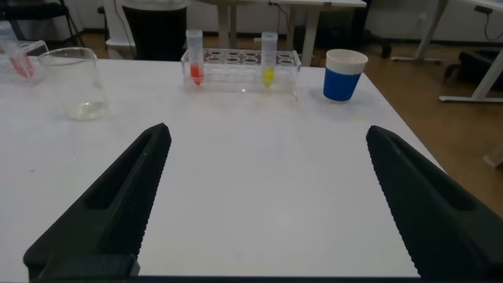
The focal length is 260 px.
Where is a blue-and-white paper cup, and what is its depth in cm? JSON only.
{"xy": [341, 86], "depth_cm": 50.1}
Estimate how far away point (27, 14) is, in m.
2.31
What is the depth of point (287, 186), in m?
0.35
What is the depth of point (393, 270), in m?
0.27
